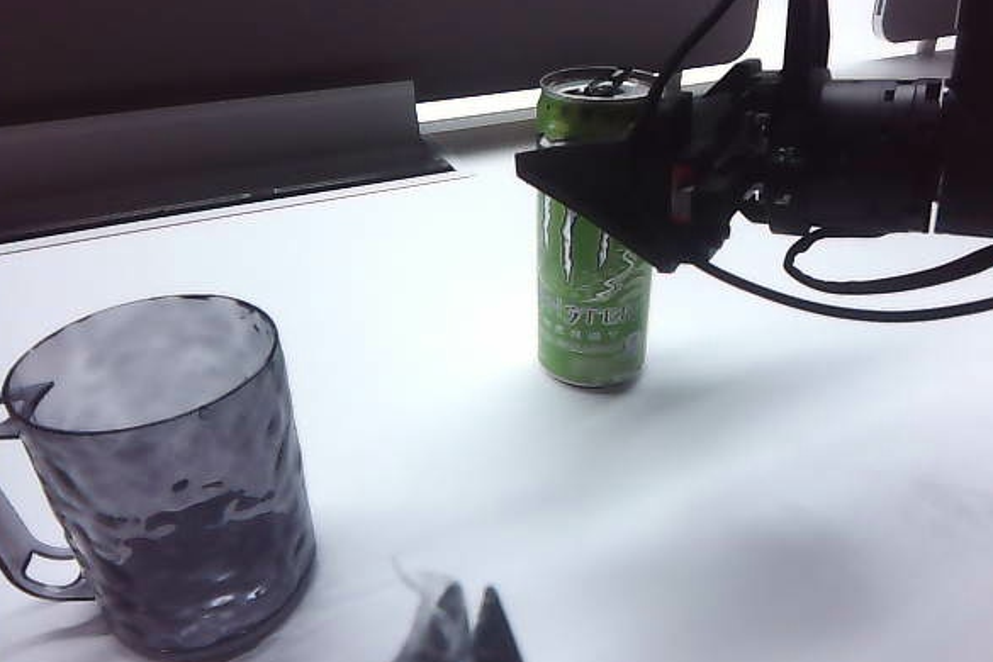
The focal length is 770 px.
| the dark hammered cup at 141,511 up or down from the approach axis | down |
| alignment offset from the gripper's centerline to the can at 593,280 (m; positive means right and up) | (0.030, -0.081) |
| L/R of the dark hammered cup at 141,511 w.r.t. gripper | left |
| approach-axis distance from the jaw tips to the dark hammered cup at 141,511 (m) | 0.100 |
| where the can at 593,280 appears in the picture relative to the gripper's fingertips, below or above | above |
